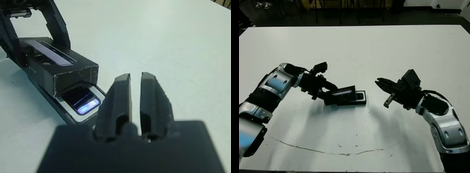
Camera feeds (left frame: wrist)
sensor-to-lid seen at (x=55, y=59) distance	200 millimetres
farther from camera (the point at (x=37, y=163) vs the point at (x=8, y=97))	the point at (x=8, y=97)
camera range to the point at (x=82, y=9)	380 millimetres
